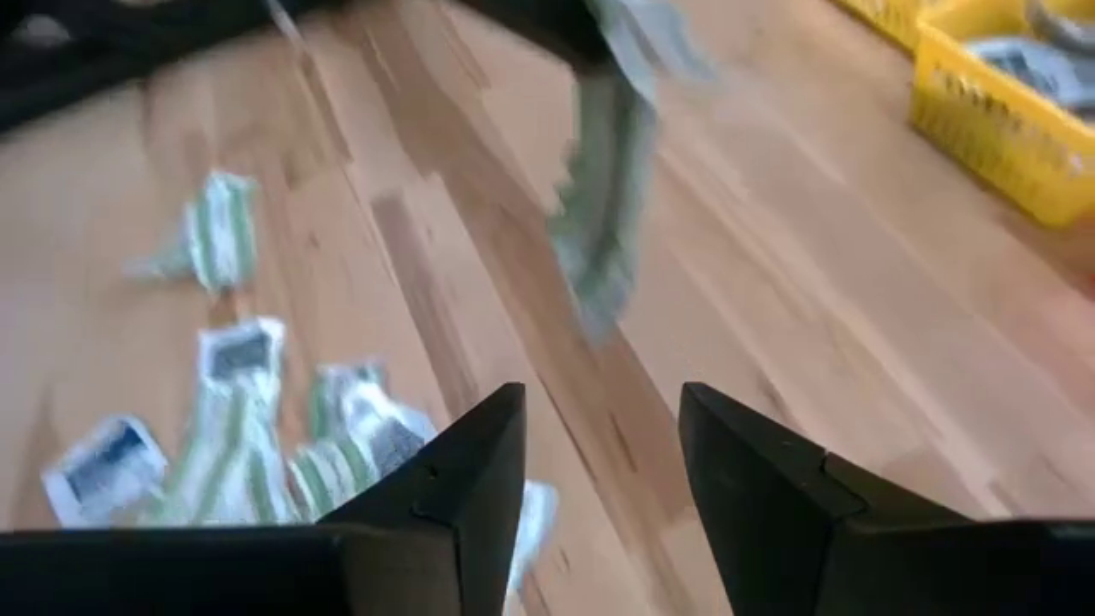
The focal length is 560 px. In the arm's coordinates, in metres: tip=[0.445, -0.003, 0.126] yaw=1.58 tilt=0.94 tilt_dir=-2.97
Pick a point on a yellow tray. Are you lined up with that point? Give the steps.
Yellow tray: at (1023, 144)
Where the gripper would land if it went straight down: (652, 528)
Offset right in the picture ≈ 0.169 m
Offset up in the picture ≈ 0.139 m
Picture right, in the arm's axes = (cos(yaw), sin(yaw)) = (cos(1.58), sin(1.58)) = (-0.009, 1.000)
Picture up, in the arm's axes = (-sin(yaw), cos(yaw)) = (-1.000, -0.009)
Move = offset right × picture right + offset up × picture up = 0.169 × (-0.009, 1.000) + 0.139 × (-1.000, -0.009) = (-0.141, 0.168) m
New position = tip + move = (0.445, -0.003) + (-0.141, 0.168) = (0.304, 0.165) m
Length of the move = √((-0.141)² + 0.168²) = 0.219 m
Lined up (within 0.02 m)? 0.219 ≥ 0.02, so no
